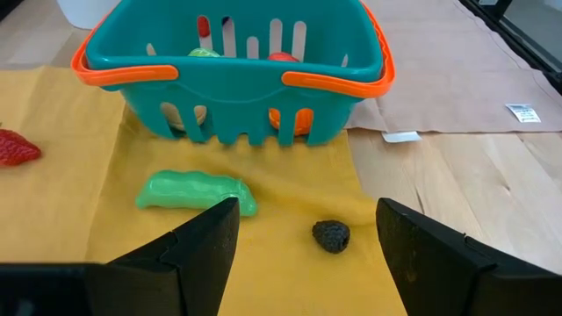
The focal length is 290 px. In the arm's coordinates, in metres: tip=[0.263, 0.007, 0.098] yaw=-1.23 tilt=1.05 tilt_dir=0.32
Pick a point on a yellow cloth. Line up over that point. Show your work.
Yellow cloth: at (291, 280)
Going straight down, the gripper lands at: (293, 292)
Error right in the image ≈ -0.001 m
Error up in the image ≈ 0.008 m
Image right, in the arm's axes = (cos(yaw), sin(yaw)) = (cos(-1.23), sin(-1.23)) = (0.334, -0.942)
Image up, in the arm's axes = (-sin(yaw), cos(yaw)) = (0.942, 0.334)
Move = error right × image right + error up × image up = -0.001 × (0.334, -0.942) + 0.008 × (0.942, 0.334) = (0.007, 0.004) m
Goal = tip + move = (0.263, 0.007) + (0.007, 0.004) = (0.270, 0.011) m
Distance to move = √(0.007² + 0.004²) = 0.008 m
Lined up to begin with (within 0.02 m)? 0.008 < 0.02, so yes
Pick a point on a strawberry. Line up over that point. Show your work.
Strawberry: at (20, 152)
Going straight down, the gripper lands at: (293, 292)
Error right in the image ≈ -0.232 m
Error up in the image ≈ 0.105 m
Image right, in the arm's axes = (cos(yaw), sin(yaw)) = (cos(-1.23), sin(-1.23)) = (0.334, -0.942)
Image up, in the arm's axes = (-sin(yaw), cos(yaw)) = (0.942, 0.334)
Move = error right × image right + error up × image up = -0.232 × (0.334, -0.942) + 0.105 × (0.942, 0.334) = (0.021, 0.254) m
Goal = tip + move = (0.263, 0.007) + (0.021, 0.254) = (0.284, 0.261) m
Distance to move = √(0.021² + 0.254²) = 0.255 m
Lined up to begin with (within 0.02 m)? 0.255 ≥ 0.02, so no
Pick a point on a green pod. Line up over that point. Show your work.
Green pod: at (191, 189)
Going straight down, the gripper lands at: (293, 292)
Error right in the image ≈ -0.076 m
Error up in the image ≈ 0.064 m
Image right, in the arm's axes = (cos(yaw), sin(yaw)) = (cos(-1.23), sin(-1.23)) = (0.334, -0.942)
Image up, in the arm's axes = (-sin(yaw), cos(yaw)) = (0.942, 0.334)
Move = error right × image right + error up × image up = -0.076 × (0.334, -0.942) + 0.064 × (0.942, 0.334) = (0.035, 0.093) m
Goal = tip + move = (0.263, 0.007) + (0.035, 0.093) = (0.298, 0.100) m
Distance to move = √(0.035² + 0.093²) = 0.099 m
Lined up to begin with (within 0.02 m)? 0.099 ≥ 0.02, so no
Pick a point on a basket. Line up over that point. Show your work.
Basket: at (242, 87)
Going straight down, the gripper lands at: (293, 292)
Error right in the image ≈ -0.037 m
Error up in the image ≈ 0.101 m
Image right, in the arm's axes = (cos(yaw), sin(yaw)) = (cos(-1.23), sin(-1.23)) = (0.334, -0.942)
Image up, in the arm's axes = (-sin(yaw), cos(yaw)) = (0.942, 0.334)
Move = error right × image right + error up × image up = -0.037 × (0.334, -0.942) + 0.101 × (0.942, 0.334) = (0.083, 0.069) m
Goal = tip + move = (0.263, 0.007) + (0.083, 0.069) = (0.346, 0.076) m
Distance to move = √(0.083² + 0.069²) = 0.108 m
Lined up to begin with (within 0.02 m)? 0.108 ≥ 0.02, so no
